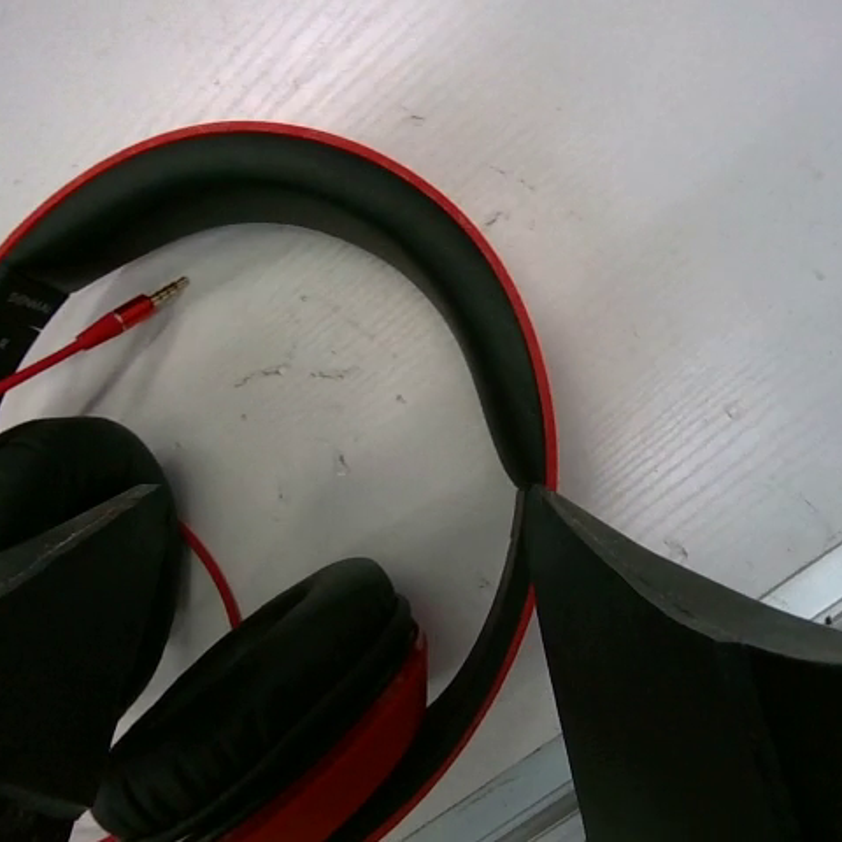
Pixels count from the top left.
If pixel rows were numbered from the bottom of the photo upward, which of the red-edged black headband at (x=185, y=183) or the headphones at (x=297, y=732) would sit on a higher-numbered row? the red-edged black headband
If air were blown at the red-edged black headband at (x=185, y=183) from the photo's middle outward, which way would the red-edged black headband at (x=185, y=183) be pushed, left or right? left
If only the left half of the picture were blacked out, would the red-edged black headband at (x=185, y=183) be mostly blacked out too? yes
